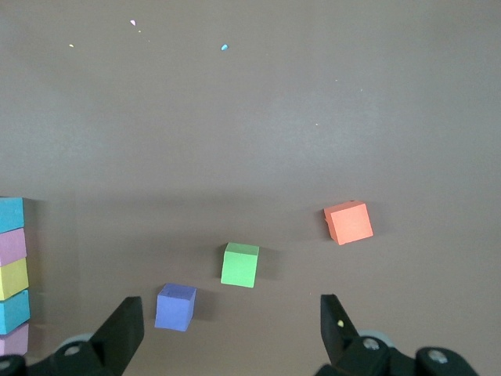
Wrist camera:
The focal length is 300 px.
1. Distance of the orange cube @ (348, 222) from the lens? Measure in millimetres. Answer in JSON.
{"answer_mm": 516}
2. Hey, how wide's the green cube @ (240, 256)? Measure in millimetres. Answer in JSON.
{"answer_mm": 59}
